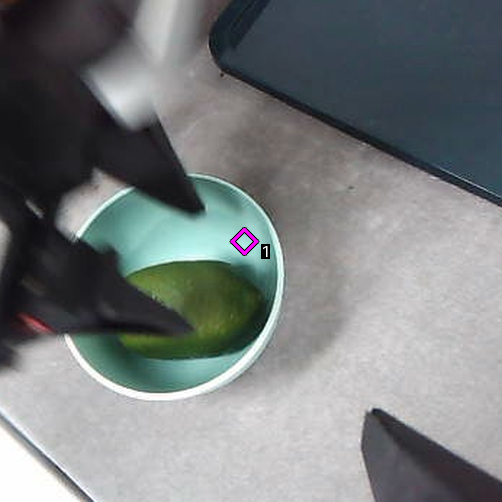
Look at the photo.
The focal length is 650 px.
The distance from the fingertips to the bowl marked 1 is 0.25m.
